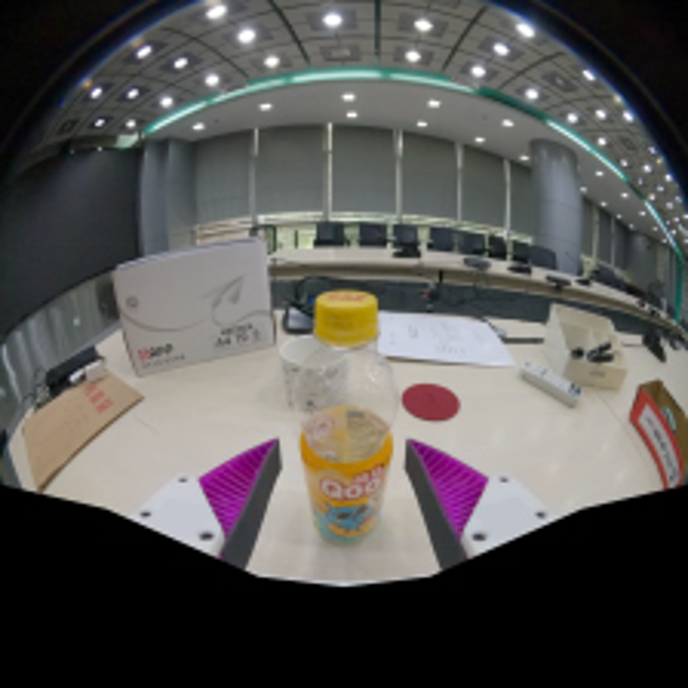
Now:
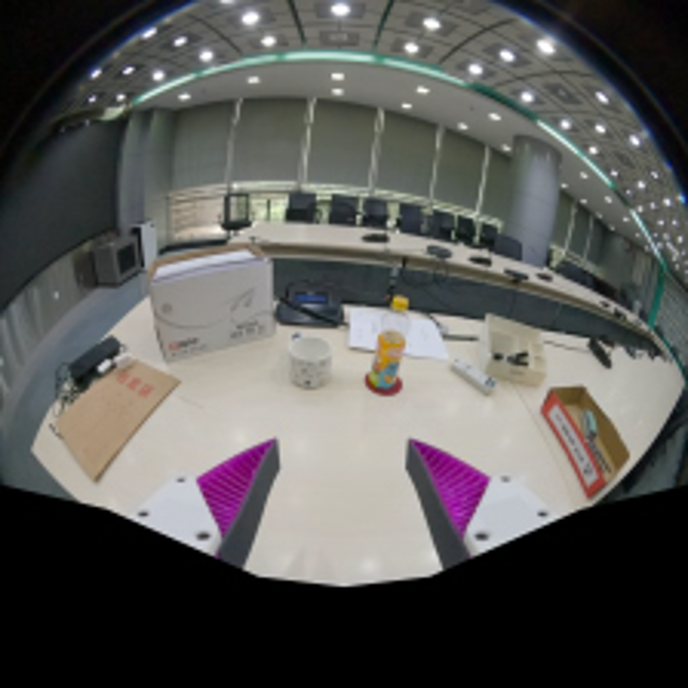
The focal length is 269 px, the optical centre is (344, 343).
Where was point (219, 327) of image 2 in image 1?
[199, 330]
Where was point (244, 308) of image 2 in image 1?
[230, 305]
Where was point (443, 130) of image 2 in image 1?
[462, 147]
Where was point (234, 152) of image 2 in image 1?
[257, 183]
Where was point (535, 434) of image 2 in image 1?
[630, 449]
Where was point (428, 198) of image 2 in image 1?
[456, 219]
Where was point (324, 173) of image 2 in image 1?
[349, 201]
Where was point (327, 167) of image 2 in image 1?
[352, 195]
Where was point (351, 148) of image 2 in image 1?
[374, 174]
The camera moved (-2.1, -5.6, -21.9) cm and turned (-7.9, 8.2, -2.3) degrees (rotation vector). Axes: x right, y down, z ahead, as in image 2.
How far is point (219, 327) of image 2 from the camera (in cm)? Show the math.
Same point in image 1: (199, 330)
Lens distortion: too large to triangulate
Estimated depth ≈ 62.6 cm
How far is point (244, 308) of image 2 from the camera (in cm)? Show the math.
Same point in image 1: (230, 305)
Lens distortion: too large to triangulate
Estimated depth ≈ 64.1 cm
